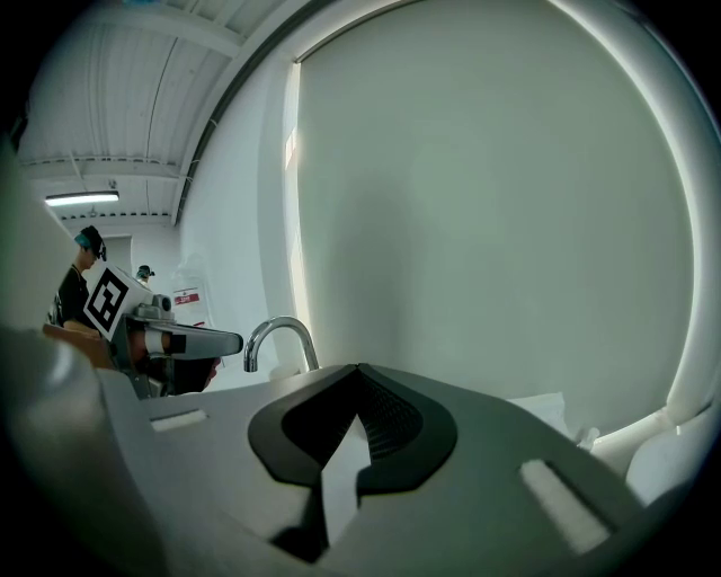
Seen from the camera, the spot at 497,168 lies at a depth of 30 cm.
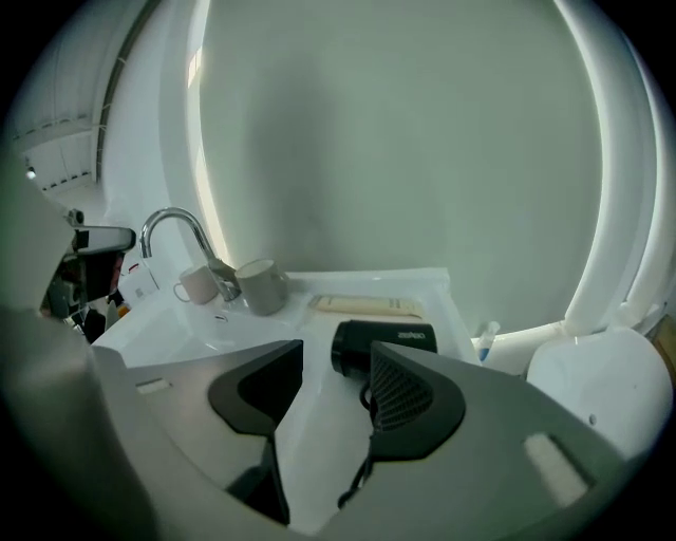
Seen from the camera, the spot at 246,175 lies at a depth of 42 cm.
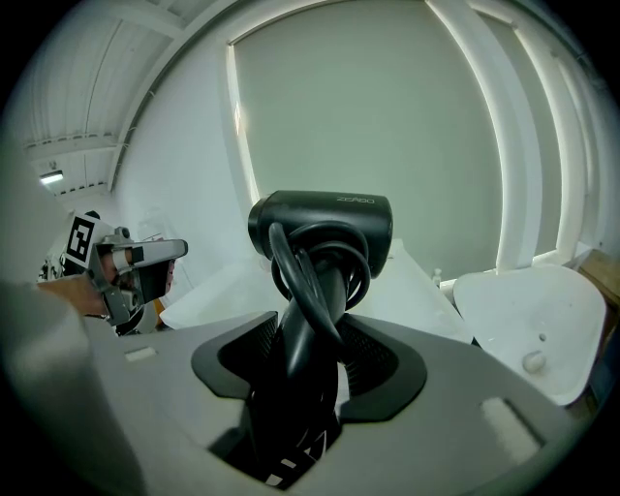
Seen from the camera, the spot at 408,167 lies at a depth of 60 cm.
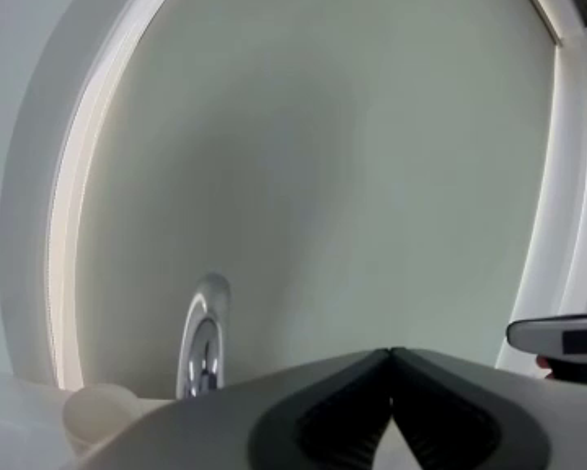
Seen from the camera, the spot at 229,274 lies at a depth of 44 cm.
